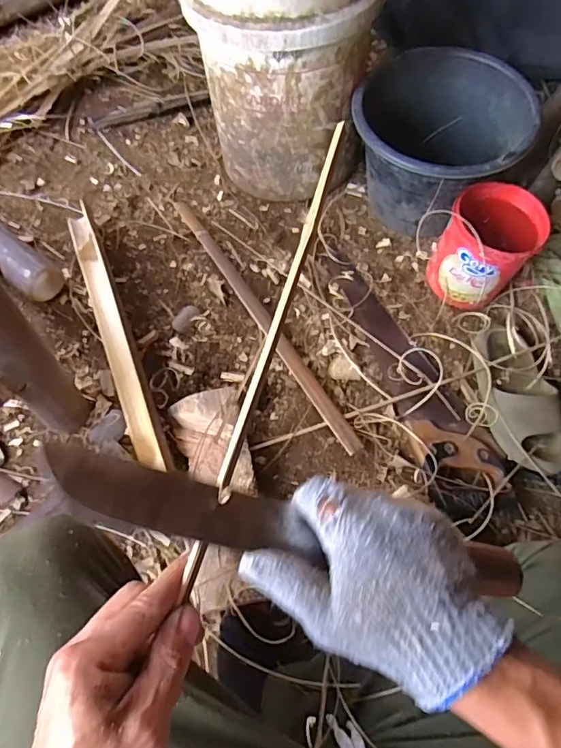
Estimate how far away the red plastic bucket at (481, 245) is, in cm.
82.0
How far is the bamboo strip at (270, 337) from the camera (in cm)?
33.2
